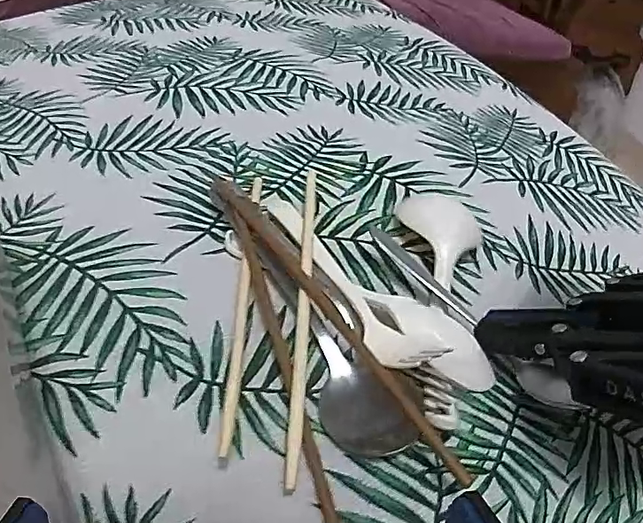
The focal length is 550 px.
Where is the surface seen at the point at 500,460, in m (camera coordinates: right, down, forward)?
(0.082, 0.085, 0.222)

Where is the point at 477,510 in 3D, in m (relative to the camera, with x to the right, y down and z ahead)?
(0.035, 0.052, 0.105)

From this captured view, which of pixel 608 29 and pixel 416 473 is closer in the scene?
pixel 416 473

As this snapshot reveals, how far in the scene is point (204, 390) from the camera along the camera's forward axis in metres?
0.22

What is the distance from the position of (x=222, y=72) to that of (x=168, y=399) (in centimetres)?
32.7

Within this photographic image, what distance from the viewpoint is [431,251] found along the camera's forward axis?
12.48 inches

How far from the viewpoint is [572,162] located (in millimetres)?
449

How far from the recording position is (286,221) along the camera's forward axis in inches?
11.76

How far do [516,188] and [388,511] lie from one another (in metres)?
0.27

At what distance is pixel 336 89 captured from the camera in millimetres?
455

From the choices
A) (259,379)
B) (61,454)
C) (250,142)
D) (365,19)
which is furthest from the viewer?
(365,19)

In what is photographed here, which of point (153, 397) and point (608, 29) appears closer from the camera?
point (153, 397)

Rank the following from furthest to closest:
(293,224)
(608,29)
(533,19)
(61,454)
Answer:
1. (608,29)
2. (533,19)
3. (293,224)
4. (61,454)

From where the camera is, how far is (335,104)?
0.43 meters

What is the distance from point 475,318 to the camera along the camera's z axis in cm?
28.0

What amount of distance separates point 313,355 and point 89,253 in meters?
0.13

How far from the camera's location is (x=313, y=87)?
1.482ft

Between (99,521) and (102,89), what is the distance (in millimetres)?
355

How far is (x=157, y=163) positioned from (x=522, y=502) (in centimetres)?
28.7

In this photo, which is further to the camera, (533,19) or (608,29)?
(608,29)

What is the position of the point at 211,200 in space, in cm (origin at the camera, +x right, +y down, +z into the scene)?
(-6.5, -3.7, 31.9)

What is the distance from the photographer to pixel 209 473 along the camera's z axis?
197mm

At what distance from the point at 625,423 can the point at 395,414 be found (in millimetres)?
137
